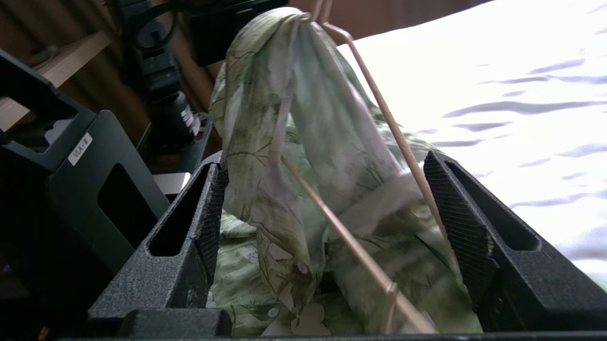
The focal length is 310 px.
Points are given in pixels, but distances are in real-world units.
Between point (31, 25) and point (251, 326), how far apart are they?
1.430m

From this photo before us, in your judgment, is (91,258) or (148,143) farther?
(148,143)

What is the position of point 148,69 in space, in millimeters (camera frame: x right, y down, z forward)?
(-267, -174, 526)

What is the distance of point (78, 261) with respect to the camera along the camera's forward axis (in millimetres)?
289

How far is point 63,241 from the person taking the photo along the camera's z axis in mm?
269

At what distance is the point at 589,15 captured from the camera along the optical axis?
0.514 metres

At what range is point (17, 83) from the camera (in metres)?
0.263

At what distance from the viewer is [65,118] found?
28.1cm

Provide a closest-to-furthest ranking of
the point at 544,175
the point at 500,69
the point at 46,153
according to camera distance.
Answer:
the point at 46,153, the point at 544,175, the point at 500,69

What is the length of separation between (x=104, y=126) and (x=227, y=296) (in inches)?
8.85

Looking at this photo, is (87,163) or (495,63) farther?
(495,63)

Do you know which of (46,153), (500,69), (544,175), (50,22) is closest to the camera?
(46,153)

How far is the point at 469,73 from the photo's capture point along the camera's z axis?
0.530m

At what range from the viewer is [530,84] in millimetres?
455

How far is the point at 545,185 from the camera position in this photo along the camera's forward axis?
33.9 centimetres

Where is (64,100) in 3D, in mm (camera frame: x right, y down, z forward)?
(-219, -64, 280)

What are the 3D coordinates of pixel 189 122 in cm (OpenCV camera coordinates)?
(-22.9, -9.7, 61.8)

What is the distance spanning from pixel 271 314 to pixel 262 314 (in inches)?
0.40

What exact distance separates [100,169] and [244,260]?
0.185 m

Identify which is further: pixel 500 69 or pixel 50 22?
pixel 50 22

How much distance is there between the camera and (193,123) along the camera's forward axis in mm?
627

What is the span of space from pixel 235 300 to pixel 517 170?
36.5 centimetres

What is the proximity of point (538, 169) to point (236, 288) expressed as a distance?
0.378m
